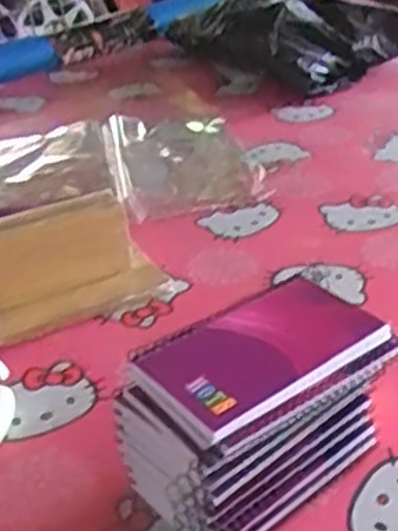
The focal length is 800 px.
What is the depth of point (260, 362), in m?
0.465
